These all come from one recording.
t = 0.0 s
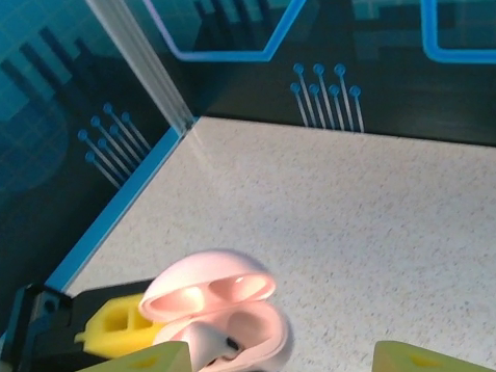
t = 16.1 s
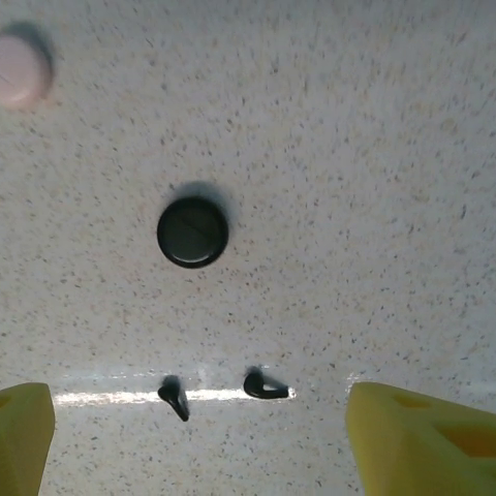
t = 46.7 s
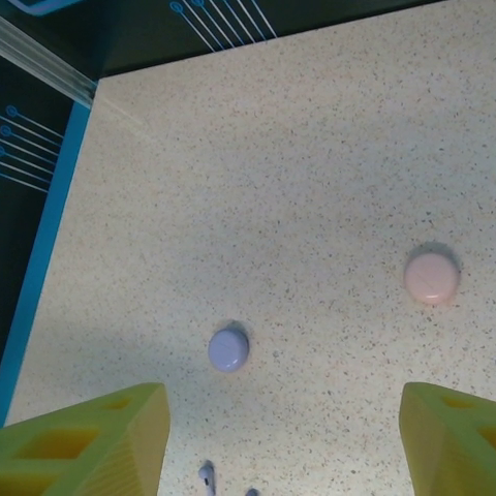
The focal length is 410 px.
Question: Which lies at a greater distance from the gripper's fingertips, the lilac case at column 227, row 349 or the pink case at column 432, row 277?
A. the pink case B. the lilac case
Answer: B. the lilac case

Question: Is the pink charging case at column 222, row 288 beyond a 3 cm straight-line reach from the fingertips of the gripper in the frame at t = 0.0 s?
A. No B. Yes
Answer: B. Yes

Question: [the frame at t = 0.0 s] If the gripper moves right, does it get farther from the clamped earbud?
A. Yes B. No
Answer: A. Yes

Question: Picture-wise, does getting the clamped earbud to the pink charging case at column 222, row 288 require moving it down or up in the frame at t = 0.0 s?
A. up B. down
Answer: A. up

